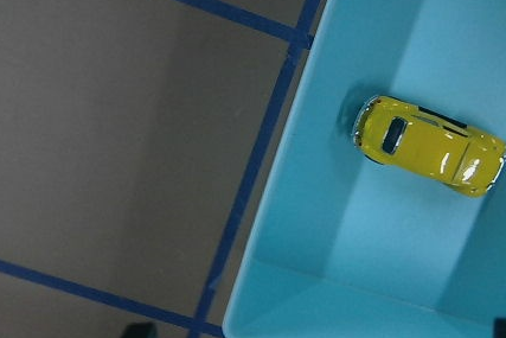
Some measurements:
Determine the physical width of the car. Edge to edge, the car spans 4 cm.
What's the biggest dimension of the car? The span of the car along its longest direction is 11 cm.
